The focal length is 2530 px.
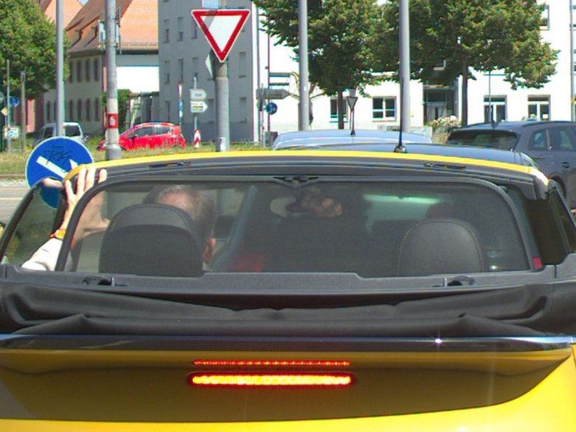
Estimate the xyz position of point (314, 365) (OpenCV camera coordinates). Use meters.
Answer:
(0.05, 0.27, 4.68)

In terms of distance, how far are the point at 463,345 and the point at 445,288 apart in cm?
100

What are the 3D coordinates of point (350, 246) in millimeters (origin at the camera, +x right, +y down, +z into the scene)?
(142, 70, 5762)

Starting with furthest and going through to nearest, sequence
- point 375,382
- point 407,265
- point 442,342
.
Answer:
1. point 407,265
2. point 442,342
3. point 375,382

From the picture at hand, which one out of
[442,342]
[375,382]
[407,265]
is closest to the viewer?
[375,382]

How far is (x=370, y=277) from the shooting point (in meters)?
5.73

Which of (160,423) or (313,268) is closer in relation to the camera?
(160,423)

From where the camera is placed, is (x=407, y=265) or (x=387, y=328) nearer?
(x=387, y=328)

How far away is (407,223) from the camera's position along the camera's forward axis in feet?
18.9

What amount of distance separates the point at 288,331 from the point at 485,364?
1.24 feet

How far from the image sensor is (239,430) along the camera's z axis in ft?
14.8

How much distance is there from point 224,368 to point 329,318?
282 mm

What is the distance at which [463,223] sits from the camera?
5.74 m

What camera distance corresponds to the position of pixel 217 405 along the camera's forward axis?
15.0 ft

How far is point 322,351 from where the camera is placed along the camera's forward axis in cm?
476

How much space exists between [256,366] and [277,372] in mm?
322

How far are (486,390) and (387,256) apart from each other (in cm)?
116

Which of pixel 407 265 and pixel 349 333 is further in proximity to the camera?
pixel 407 265

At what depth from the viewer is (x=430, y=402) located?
458cm

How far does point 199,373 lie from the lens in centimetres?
449

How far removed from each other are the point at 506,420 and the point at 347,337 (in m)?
0.39

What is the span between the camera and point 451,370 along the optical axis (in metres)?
4.44

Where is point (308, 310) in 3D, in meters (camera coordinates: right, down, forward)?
(0.04, 0.18, 4.89)
